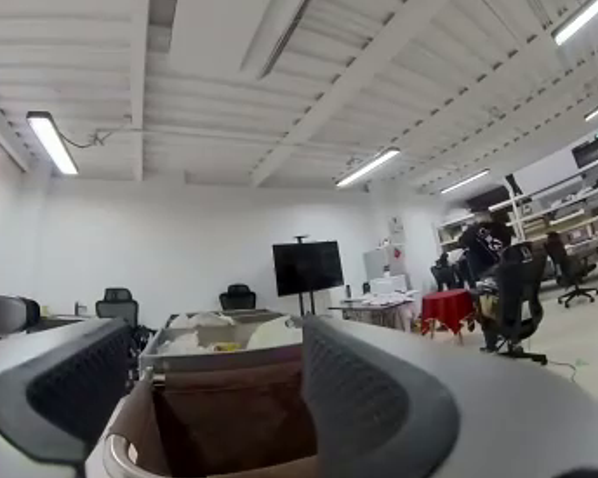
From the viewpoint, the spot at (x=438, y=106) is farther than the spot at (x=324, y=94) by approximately 77 cm.
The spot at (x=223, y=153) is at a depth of 332 cm.
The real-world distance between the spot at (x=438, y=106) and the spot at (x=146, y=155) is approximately 396 cm.
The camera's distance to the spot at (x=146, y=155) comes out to 285 cm.
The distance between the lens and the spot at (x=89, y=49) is 118 cm.
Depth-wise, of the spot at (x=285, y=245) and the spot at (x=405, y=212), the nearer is the spot at (x=285, y=245).
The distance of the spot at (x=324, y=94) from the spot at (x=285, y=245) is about 218 cm.
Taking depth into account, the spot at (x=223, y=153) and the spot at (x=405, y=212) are 406 cm apart.
